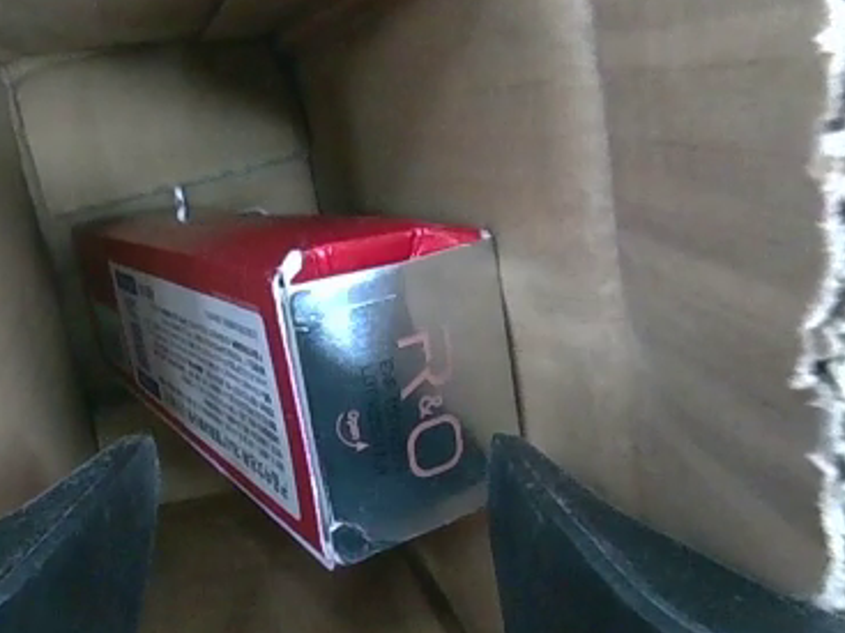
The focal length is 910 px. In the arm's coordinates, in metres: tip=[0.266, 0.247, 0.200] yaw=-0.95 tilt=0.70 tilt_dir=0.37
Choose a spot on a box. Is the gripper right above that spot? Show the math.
Box: at (325, 353)
Spot straight below the gripper: (321, 455)
Error right in the picture: about -0.001 m
Error up in the picture: about 0.019 m
Picture right, in the arm's axes = (cos(yaw), sin(yaw)) = (cos(-0.95), sin(-0.95)) = (0.582, -0.813)
Picture up, in the arm's axes = (-sin(yaw), cos(yaw)) = (0.813, 0.582)
Move = error right * picture right + error up * picture up = -0.001 * (0.582, -0.813) + 0.019 * (0.813, 0.582) = (0.015, 0.012) m
Target = tip + move = (0.266, 0.247) + (0.015, 0.012) = (0.281, 0.259) m
Length of the move = sqrt(0.015^2 + 0.012^2) = 0.019 m
Lined up (within 0.02 m)? 0.019 < 0.02, so yes
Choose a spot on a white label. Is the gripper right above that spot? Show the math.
White label: at (199, 346)
Spot straight below the gripper: (321, 455)
Error right in the picture: about -0.018 m
Error up in the picture: about 0.011 m
Picture right, in the arm's axes = (cos(yaw), sin(yaw)) = (cos(-0.95), sin(-0.95)) = (0.582, -0.813)
Picture up, in the arm's axes = (-sin(yaw), cos(yaw)) = (0.813, 0.582)
Move = error right * picture right + error up * picture up = -0.018 * (0.582, -0.813) + 0.011 * (0.813, 0.582) = (-0.002, 0.021) m
Target = tip + move = (0.266, 0.247) + (-0.002, 0.021) = (0.264, 0.268) m
Length of the move = sqrt((-0.002)^2 + 0.021^2) = 0.021 m
Lined up (within 0.02 m)? 0.021 >= 0.02, so no
